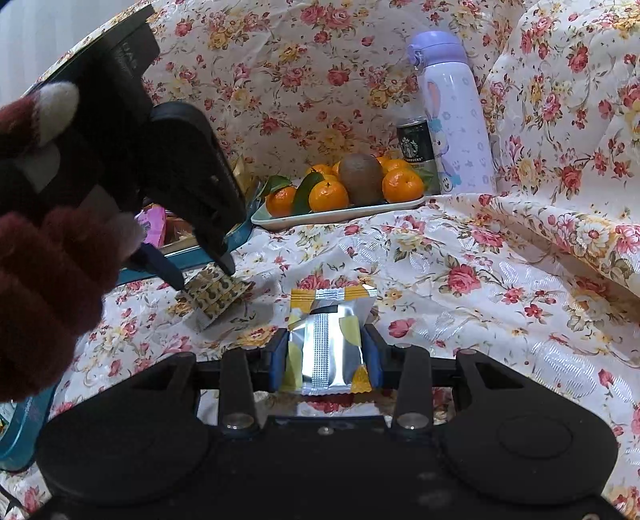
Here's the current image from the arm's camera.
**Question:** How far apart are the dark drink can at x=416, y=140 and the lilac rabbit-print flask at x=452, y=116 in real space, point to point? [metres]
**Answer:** 0.067 metres or so.

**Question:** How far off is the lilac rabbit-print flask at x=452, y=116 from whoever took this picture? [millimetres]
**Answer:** Its depth is about 255 millimetres.

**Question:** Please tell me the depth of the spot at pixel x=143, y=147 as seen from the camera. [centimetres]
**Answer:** Close to 11.1 centimetres.

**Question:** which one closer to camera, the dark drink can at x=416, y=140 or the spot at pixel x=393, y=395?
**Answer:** The spot at pixel x=393, y=395 is the nearer one.

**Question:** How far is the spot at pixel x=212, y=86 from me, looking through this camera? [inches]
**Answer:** It's 12.8 inches away.

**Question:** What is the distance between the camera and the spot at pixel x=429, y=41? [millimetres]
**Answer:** Approximately 233 millimetres.

